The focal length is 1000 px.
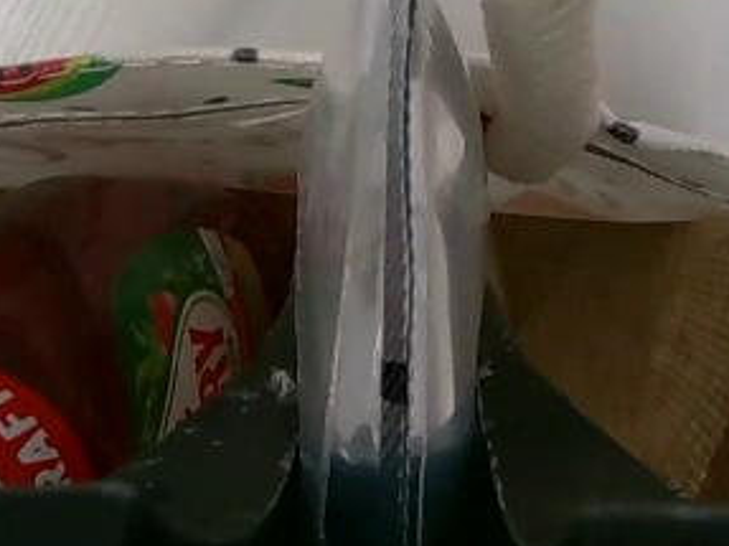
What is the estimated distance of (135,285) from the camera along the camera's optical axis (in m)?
0.149

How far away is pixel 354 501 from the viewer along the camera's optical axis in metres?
0.075

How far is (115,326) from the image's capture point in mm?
139

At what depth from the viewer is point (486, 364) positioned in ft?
0.360

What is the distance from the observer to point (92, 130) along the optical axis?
0.505ft

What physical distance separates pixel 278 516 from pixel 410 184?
1.22 inches

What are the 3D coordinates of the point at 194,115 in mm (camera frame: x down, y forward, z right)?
(-24, 151, -26)

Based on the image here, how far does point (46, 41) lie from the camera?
0.271m

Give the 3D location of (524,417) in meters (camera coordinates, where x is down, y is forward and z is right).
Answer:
(0.013, 0.095, 0.015)

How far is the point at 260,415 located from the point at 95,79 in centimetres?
6.5

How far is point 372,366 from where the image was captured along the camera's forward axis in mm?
86

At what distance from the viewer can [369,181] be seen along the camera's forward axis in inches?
3.46

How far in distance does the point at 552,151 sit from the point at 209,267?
68mm

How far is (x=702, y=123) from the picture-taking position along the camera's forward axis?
0.255 metres

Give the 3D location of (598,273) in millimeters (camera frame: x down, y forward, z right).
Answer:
(0, 231, 55)
